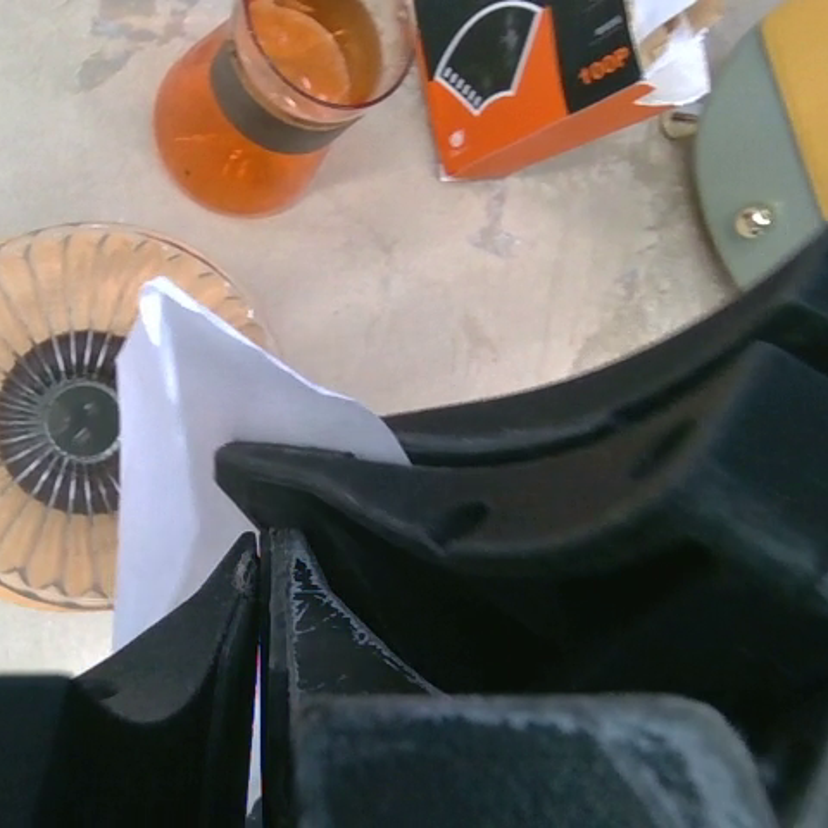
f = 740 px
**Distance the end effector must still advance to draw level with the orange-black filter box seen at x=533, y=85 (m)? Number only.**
0.296

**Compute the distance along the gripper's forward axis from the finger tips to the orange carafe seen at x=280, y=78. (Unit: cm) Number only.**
19.2

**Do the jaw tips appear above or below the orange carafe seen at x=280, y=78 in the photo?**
Below

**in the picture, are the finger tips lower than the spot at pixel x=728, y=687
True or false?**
False

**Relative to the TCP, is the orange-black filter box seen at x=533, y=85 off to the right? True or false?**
True

